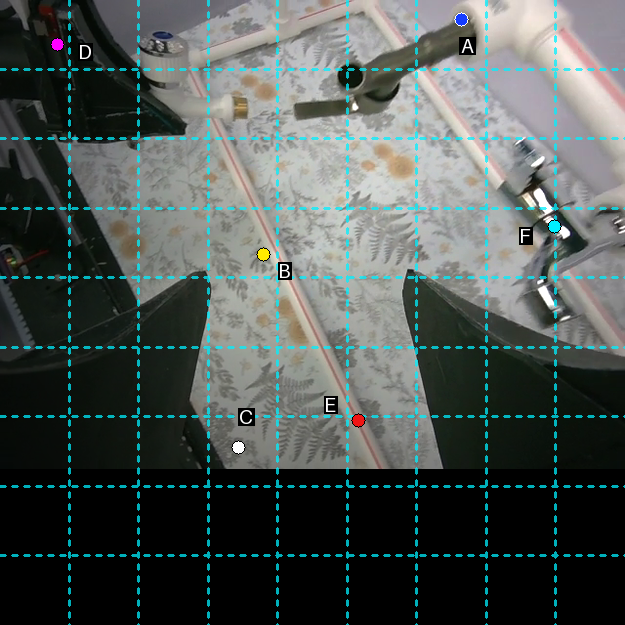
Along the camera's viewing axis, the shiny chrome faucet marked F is 191 mm out.
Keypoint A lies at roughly 240 mm from the camera.
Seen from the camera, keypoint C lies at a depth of 498 mm.
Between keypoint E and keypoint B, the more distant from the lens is keypoint B.
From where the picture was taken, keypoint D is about 260 mm away.
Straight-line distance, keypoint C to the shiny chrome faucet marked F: 470 mm.
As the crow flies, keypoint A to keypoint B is 422 mm.
